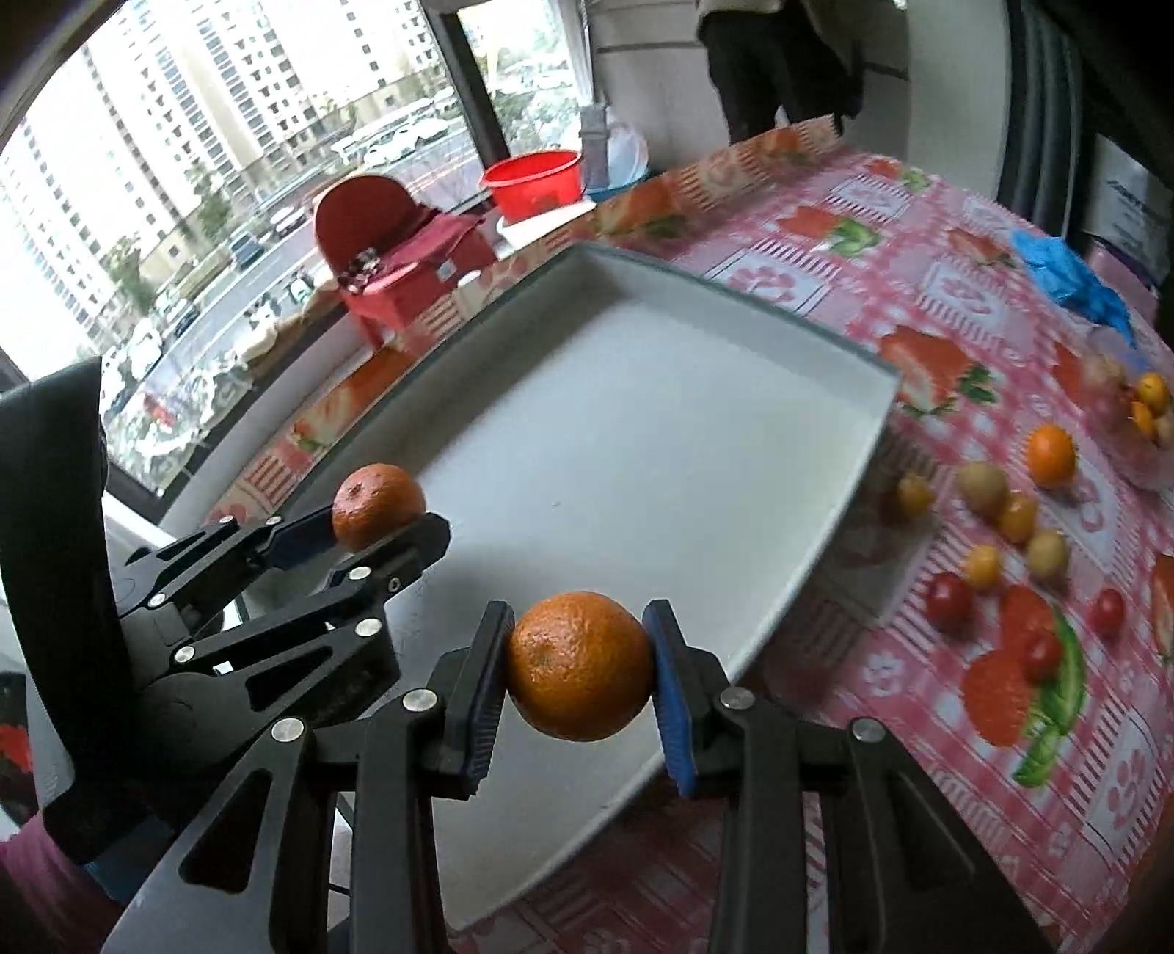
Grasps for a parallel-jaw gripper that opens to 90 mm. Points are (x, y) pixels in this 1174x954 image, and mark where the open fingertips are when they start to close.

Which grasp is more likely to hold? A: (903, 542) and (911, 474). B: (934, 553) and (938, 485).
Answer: A

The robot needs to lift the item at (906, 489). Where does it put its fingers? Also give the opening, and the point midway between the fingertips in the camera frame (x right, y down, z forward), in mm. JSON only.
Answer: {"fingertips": [[900, 561], [904, 456]], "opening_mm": 54, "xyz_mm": [143, 1, 159]}

